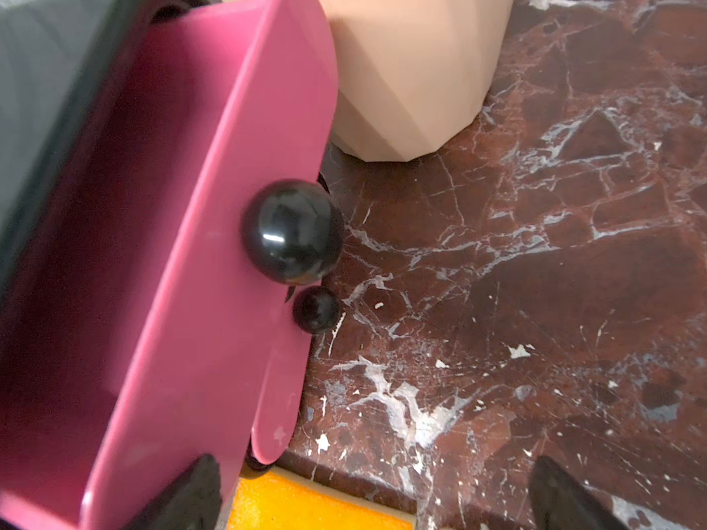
Estimate the distance from the camera to the spot at (689, 401). I need it in centimetres. Answer in JSON. Answer: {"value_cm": 17.3}
Need to know if the spot at (660, 118) is further from the camera than the spot at (507, 424). Answer in JSON. Answer: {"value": true}
Is the spot at (214, 15) out past 6.5cm from the camera? Answer in JSON. Answer: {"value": true}
